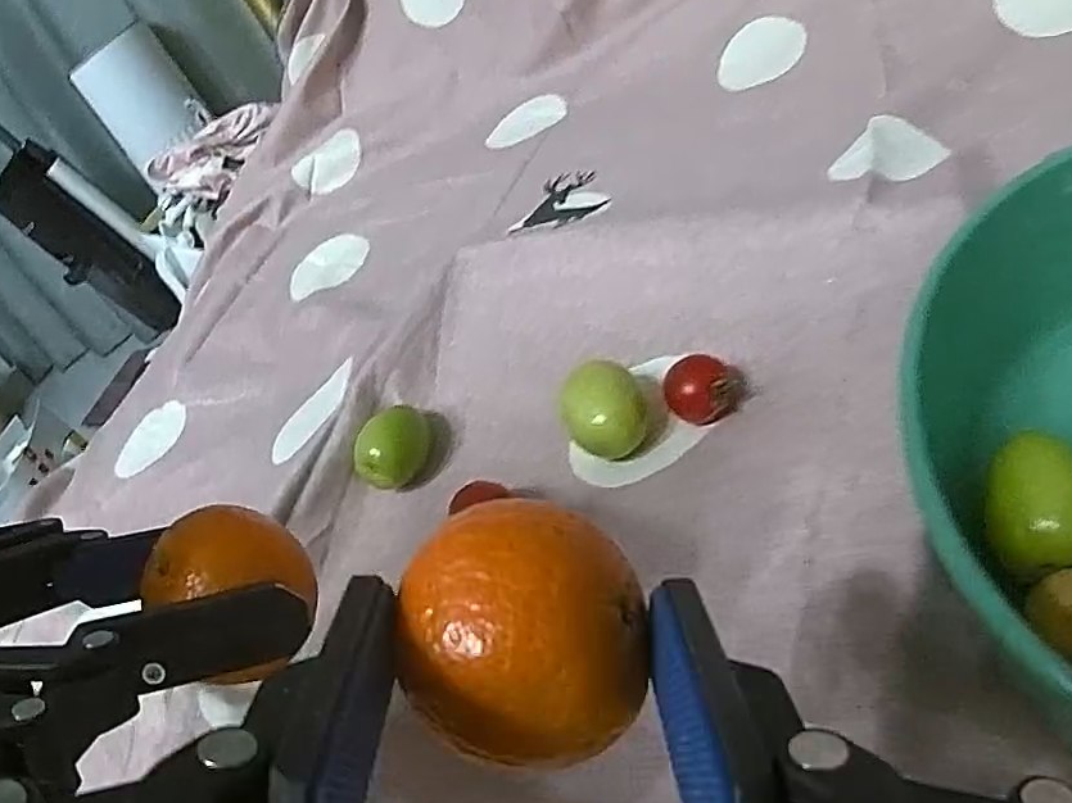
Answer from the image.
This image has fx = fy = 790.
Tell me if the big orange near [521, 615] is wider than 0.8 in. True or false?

true

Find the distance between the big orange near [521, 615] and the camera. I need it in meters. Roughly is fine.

About 0.11 m from the camera.

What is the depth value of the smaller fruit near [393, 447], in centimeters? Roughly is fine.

It's about 36 cm away.

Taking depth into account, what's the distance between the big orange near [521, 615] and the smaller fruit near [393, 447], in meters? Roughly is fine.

Looks like 0.26 m.

